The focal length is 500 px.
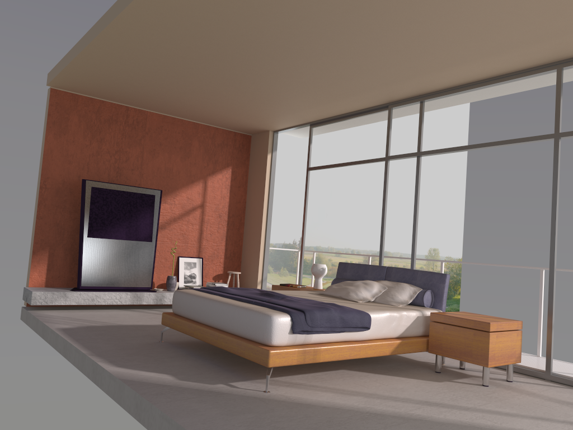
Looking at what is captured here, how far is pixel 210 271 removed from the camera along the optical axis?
28.7 ft

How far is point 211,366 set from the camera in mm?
4345

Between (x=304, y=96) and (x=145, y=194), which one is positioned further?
(x=145, y=194)

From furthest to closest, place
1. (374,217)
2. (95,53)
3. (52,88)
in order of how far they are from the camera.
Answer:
(374,217), (52,88), (95,53)

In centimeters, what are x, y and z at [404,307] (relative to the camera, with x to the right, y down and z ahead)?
(120, 94, 507)

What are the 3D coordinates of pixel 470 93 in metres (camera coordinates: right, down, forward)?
(2.28, -1.50, 6.13)

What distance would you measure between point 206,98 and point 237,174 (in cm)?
215

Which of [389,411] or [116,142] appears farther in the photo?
[116,142]

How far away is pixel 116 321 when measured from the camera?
6.28 m

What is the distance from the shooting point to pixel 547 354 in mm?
4801

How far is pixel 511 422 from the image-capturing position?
3411mm

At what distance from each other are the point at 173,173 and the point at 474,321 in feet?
18.1

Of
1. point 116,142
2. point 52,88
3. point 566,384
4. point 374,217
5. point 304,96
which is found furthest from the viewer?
point 374,217

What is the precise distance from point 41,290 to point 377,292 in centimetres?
452

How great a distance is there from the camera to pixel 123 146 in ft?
25.6

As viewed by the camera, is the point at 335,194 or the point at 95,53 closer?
the point at 95,53

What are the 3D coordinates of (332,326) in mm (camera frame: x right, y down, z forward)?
(379, 923, 4123)

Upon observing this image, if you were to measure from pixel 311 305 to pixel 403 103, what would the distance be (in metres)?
3.50

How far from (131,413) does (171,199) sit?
5158 mm

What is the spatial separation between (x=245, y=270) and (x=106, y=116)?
3493 millimetres

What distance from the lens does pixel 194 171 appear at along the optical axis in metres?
8.56

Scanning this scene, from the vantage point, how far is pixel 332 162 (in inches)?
1016

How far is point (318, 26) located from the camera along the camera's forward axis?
463cm
